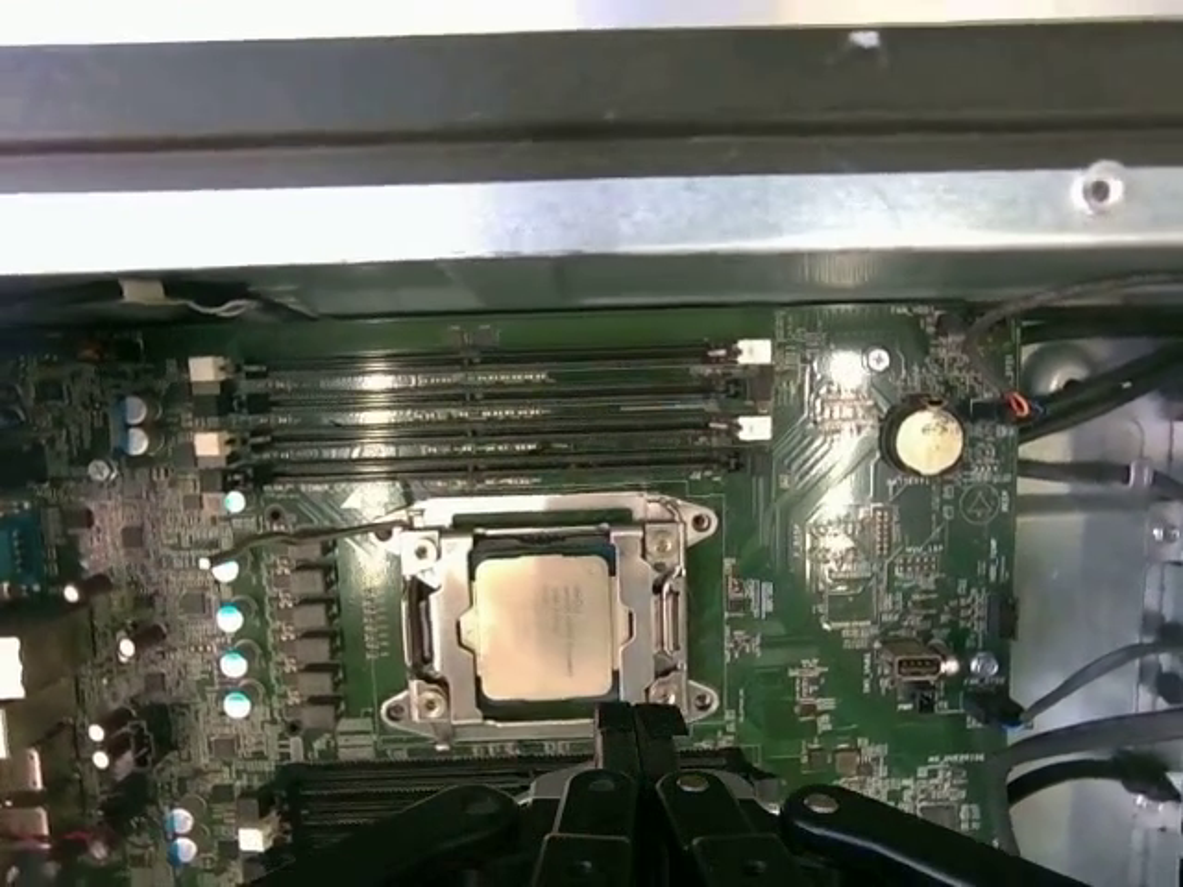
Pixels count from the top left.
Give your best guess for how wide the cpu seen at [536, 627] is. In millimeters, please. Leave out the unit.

46

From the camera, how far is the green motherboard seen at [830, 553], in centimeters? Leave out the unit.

22.4

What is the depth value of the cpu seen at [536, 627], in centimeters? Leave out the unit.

21.6

